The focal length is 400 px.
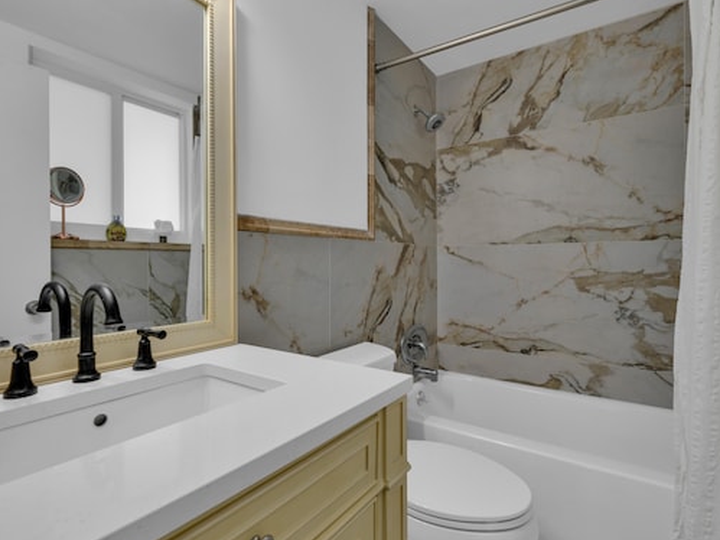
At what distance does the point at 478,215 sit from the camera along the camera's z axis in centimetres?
219

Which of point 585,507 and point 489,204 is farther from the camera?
point 489,204

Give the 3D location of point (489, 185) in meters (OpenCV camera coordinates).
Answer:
(0.72, -0.47, 2.15)

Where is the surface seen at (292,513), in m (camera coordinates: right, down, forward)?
(-0.09, 0.34, 0.57)

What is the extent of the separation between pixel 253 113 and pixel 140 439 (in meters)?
0.98

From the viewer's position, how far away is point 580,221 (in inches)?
74.4

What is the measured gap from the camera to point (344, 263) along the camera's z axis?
1.62 m

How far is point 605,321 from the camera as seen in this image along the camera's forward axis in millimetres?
1836

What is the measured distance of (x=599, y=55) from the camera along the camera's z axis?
1819 millimetres

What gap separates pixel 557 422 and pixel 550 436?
8cm

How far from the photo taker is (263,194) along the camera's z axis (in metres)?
1.26

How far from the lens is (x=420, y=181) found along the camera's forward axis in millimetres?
2194

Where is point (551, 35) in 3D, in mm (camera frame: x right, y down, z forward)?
(948, -1155, 1886)

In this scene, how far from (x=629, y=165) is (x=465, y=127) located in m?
0.86

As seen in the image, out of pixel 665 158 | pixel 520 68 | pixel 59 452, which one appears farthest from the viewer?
pixel 520 68

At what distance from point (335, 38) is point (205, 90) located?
0.68 m

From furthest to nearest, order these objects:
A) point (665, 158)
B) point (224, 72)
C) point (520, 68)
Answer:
point (520, 68) → point (665, 158) → point (224, 72)

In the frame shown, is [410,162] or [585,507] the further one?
[410,162]

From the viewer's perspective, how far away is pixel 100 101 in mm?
899

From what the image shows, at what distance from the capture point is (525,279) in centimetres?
204

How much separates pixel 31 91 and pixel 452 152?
194 centimetres

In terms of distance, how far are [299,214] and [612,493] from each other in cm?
134

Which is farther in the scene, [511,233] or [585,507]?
[511,233]
